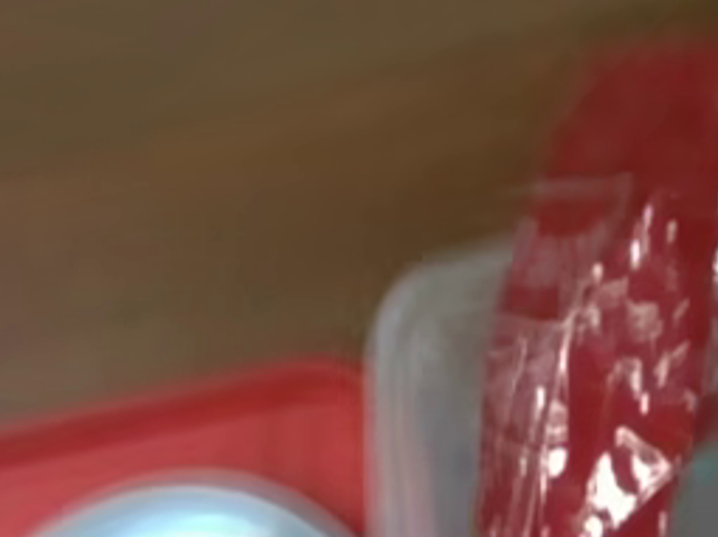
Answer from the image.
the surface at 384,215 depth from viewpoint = 38.6 centimeters
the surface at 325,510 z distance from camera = 32.6 centimeters
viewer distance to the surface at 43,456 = 37.8 centimeters
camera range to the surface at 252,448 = 35.1 centimeters
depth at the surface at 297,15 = 39.2 centimeters
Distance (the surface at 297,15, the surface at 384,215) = 9.0 centimeters
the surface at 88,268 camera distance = 42.2 centimeters
